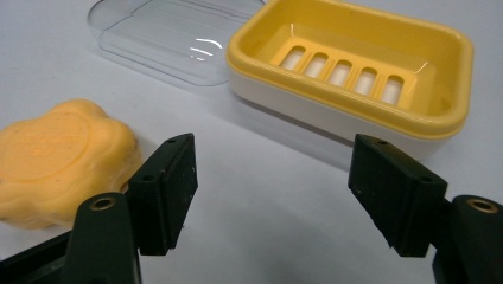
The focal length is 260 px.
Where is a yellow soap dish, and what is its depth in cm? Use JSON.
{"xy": [361, 69], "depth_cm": 17.8}
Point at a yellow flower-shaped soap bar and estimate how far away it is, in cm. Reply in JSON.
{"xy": [70, 153], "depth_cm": 10.9}
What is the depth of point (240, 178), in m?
0.140
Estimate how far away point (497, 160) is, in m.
0.146
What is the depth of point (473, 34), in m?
0.217
